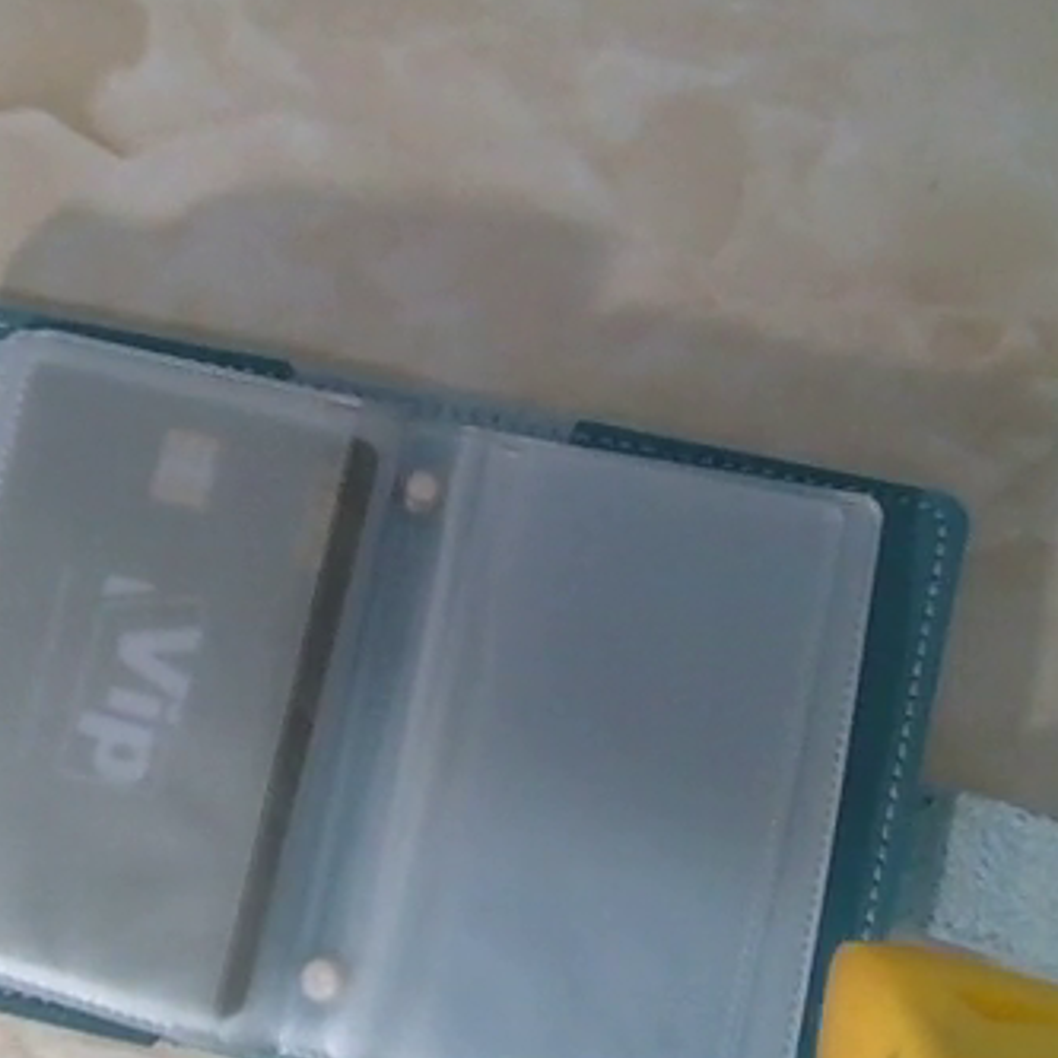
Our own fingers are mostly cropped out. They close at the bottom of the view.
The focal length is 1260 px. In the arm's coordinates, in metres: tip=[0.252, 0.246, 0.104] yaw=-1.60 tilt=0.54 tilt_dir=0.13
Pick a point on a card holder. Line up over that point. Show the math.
Card holder: pixel (443, 751)
Going straight down, the gripper lands at: (451, 832)
Gap right in the image ≈ -0.001 m
Gap up in the image ≈ 0.012 m
Image right, in the arm's axes = (cos(yaw), sin(yaw)) = (cos(-1.60), sin(-1.60)) = (-0.029, -1.000)
Image up, in the arm's axes = (-sin(yaw), cos(yaw)) = (1.000, -0.029)
Move = gap right × image right + gap up × image up = -0.001 × (-0.029, -1.000) + 0.012 × (1.000, -0.029) = (0.012, 0.001) m
Goal = tip + move = (0.252, 0.246) + (0.012, 0.001) = (0.264, 0.247) m
Distance to move = √(0.012² + 0.001²) = 0.012 m
Lined up to begin with (within 0.02 m)? 0.012 < 0.02, so yes
